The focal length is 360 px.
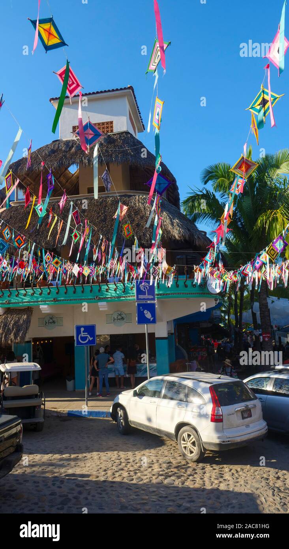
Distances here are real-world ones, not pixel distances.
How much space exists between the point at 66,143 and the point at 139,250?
29.1ft

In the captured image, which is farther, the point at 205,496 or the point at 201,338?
the point at 201,338

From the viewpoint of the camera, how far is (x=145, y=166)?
57.7 ft

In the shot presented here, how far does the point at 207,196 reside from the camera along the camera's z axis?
17.8m

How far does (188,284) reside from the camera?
46.7 ft

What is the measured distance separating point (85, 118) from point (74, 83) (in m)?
15.5

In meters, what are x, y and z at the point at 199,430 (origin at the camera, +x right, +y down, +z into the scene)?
(1.00, 2.87, 6.62)

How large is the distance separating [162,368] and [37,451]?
7632 mm

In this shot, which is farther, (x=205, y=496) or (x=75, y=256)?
(x=75, y=256)

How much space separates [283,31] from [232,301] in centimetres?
4329

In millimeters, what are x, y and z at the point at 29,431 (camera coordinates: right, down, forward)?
(-2983, 4068, 9336)

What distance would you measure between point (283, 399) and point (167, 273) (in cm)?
687

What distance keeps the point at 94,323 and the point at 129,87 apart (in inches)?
545

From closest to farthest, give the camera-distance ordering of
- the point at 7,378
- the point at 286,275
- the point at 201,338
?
the point at 7,378, the point at 286,275, the point at 201,338

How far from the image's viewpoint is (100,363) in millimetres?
13477

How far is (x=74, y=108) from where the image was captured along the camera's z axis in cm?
2114

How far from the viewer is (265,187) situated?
54.2 feet

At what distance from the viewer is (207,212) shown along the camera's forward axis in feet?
58.5

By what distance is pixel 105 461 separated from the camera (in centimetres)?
680

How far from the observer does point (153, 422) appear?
774 centimetres

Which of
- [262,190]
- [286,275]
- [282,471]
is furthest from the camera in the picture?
[262,190]

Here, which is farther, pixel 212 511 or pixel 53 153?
pixel 53 153

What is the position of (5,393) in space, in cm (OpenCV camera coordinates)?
(-353, 303, 913)
